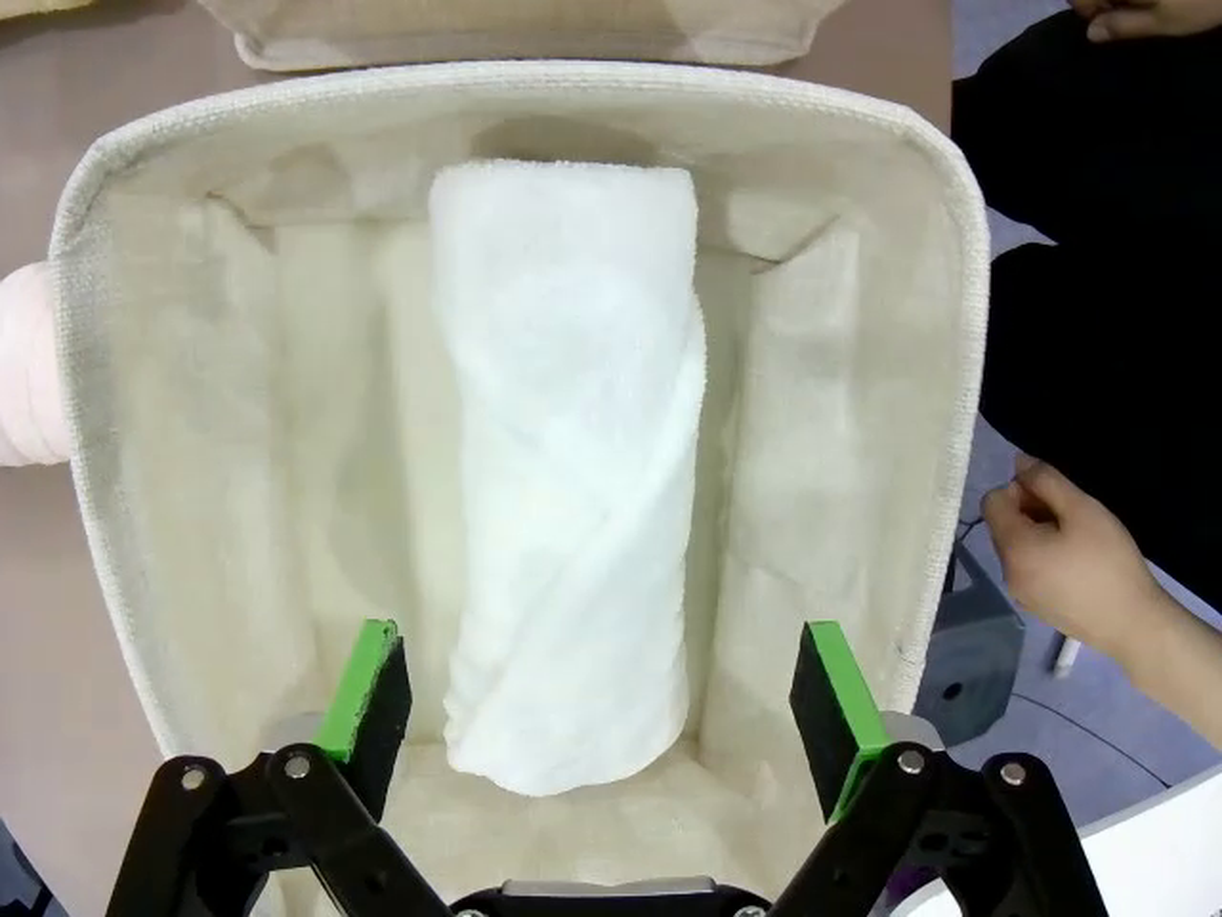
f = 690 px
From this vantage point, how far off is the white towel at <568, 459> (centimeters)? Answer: Roughly 18.6 cm.
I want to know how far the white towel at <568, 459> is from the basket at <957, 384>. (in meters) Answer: Roughly 0.106 m.
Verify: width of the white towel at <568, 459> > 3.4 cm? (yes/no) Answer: Yes.
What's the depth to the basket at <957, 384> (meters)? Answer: Roughly 0.164 m.
